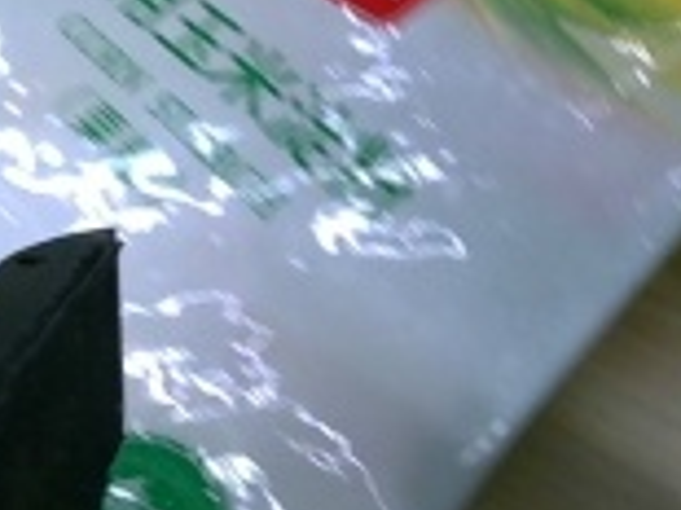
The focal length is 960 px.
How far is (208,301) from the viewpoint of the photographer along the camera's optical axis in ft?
0.408

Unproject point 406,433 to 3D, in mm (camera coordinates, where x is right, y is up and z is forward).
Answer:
(8, -22, 118)

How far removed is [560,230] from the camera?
0.124 metres

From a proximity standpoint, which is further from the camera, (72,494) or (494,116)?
(494,116)

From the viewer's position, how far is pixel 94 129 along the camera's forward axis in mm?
136

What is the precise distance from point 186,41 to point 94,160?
0.024 metres

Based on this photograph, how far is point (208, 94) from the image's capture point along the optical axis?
0.452 ft

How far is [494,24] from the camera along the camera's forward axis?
133 mm

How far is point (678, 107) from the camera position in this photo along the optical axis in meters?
0.125

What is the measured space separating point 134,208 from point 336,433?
41 mm

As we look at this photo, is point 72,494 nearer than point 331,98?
Yes

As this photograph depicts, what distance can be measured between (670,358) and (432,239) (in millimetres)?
45

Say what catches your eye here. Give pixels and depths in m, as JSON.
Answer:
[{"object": "bag", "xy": [331, 195], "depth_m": 0.129}]

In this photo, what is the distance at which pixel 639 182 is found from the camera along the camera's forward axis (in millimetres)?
124

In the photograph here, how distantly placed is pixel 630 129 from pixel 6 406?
0.293 ft

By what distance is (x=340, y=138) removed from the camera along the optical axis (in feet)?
0.434

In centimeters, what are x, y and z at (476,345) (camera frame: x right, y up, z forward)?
(1.7, -1.1, 12.0)
